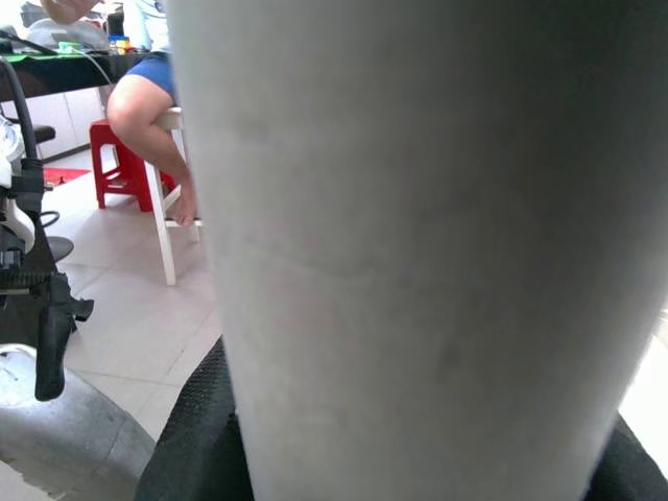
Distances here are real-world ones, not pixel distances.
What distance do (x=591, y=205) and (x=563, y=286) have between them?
0.033 ft

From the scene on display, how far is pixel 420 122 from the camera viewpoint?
1.76 inches

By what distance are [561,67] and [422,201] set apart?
19mm

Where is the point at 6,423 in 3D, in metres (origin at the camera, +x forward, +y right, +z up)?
(0.297, -0.232, -0.124)

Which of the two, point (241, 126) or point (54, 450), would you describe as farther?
point (54, 450)

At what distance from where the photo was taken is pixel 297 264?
0.05 meters

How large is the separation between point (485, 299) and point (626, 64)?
0.093ft

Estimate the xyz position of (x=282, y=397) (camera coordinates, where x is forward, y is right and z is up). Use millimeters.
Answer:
(61, -8, -22)

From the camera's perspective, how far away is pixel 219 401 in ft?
0.22

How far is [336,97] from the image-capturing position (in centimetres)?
4.6

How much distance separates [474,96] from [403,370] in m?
0.03

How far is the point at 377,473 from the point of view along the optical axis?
0.199ft

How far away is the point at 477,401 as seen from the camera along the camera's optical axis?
0.06 meters

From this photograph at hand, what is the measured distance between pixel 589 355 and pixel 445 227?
2.7cm

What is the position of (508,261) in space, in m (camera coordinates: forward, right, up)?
(0.049, 0.020, -0.002)

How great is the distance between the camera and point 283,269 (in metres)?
0.05

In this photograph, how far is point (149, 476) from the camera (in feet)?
0.20

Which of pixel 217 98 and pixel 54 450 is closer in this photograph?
pixel 217 98

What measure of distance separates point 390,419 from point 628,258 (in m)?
0.04

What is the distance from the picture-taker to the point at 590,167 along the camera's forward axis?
0.05 metres
